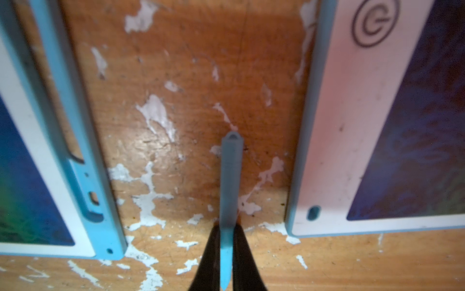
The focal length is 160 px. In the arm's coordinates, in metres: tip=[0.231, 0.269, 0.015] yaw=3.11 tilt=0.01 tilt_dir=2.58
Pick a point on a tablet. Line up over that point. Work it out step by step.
Tablet: pixel (378, 178)
Where the gripper would land: (229, 236)
Error right in the picture ≈ 0.068 m
Error up in the picture ≈ 0.041 m
Picture right, in the arm's axes = (cos(yaw), sin(yaw)) = (cos(3.11), sin(3.11)) = (-1.000, 0.032)
Picture up, in the arm's axes = (-sin(yaw), cos(yaw)) = (-0.032, -1.000)
Move = error right · picture right + error up · picture up = 0.068 · (-1.000, 0.032) + 0.041 · (-0.032, -1.000) = (-0.069, -0.039) m
Goal = tip + move = (0.231, 0.269) + (-0.069, -0.039) = (0.162, 0.230) m
Distance to move = √((-0.069)² + (-0.039)²) = 0.079 m
Lined up before moving (within 0.02 m)? 0.079 ≥ 0.02, so no
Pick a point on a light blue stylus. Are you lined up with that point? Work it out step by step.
Light blue stylus: pixel (233, 141)
Where the gripper would land: (229, 236)
Error right in the picture ≈ 0.001 m
Error up in the picture ≈ 0.059 m
Picture right, in the arm's axes = (cos(yaw), sin(yaw)) = (cos(3.11), sin(3.11)) = (-1.000, 0.032)
Picture up, in the arm's axes = (-sin(yaw), cos(yaw)) = (-0.032, -1.000)
Move = error right · picture right + error up · picture up = 0.001 · (-1.000, 0.032) + 0.059 · (-0.032, -1.000) = (-0.003, -0.059) m
Goal = tip + move = (0.231, 0.269) + (-0.003, -0.059) = (0.228, 0.210) m
Distance to move = √((-0.003)² + (-0.059)²) = 0.059 m
Lined up (within 0.02 m)? 0.059 ≥ 0.02, so no
